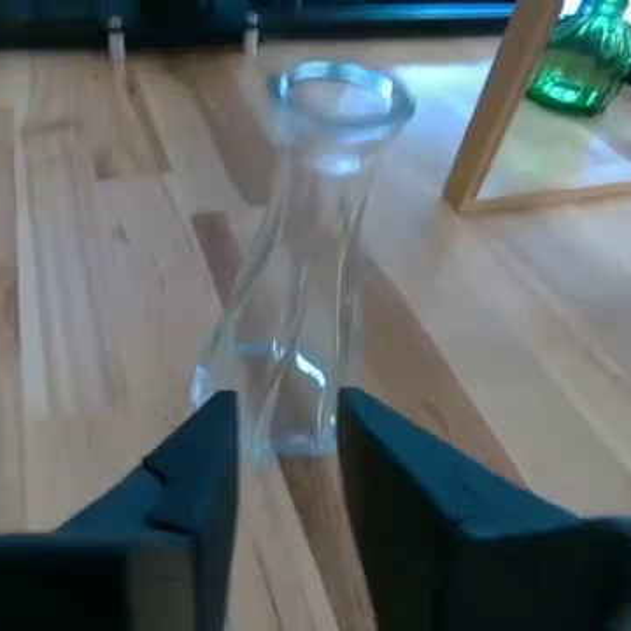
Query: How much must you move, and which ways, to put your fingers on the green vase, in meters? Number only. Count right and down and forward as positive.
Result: 0.252, -0.097, 0.358
